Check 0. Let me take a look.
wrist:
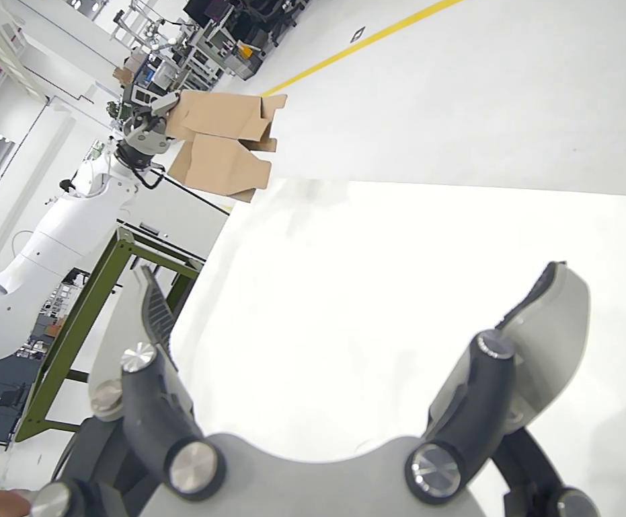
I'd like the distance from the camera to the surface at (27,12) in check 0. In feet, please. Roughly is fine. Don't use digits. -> thirteen feet
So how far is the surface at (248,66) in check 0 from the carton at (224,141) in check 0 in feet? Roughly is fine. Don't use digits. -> fourteen feet
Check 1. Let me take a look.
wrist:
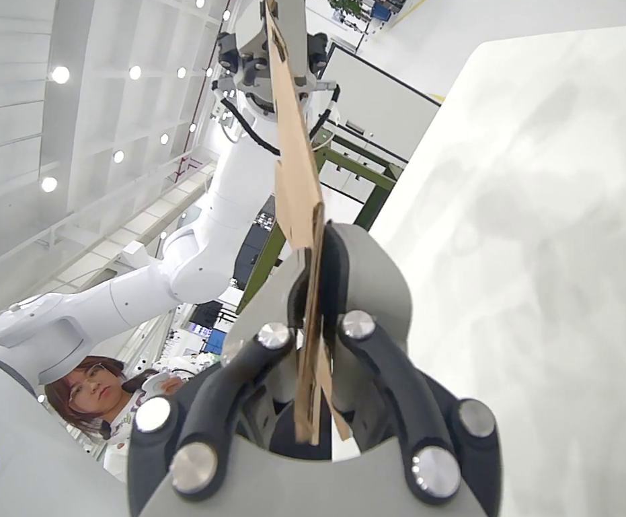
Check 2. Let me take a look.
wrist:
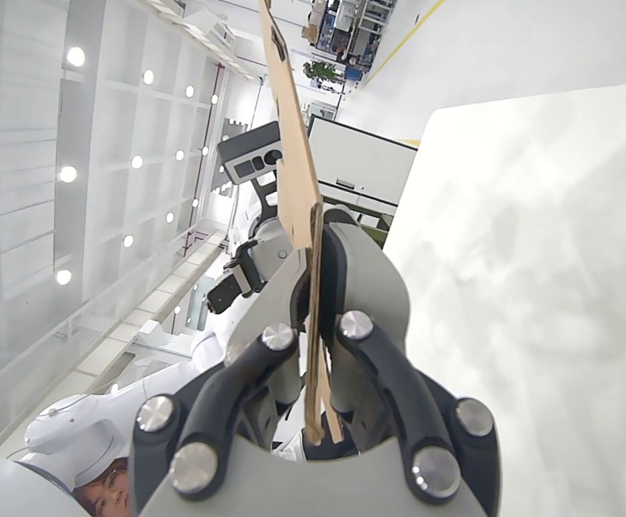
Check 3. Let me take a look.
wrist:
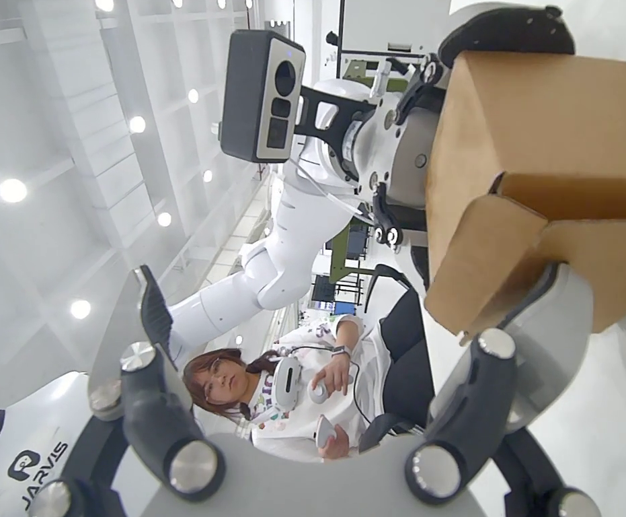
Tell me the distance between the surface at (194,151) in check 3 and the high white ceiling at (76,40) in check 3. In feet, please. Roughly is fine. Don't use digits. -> seven feet
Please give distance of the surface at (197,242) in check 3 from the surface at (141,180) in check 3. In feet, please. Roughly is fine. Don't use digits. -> five feet
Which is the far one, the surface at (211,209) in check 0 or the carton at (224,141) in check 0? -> the surface at (211,209) in check 0
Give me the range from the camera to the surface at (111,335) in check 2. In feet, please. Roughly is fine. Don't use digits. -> eighteen feet
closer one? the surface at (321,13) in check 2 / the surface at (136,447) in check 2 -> the surface at (136,447) in check 2
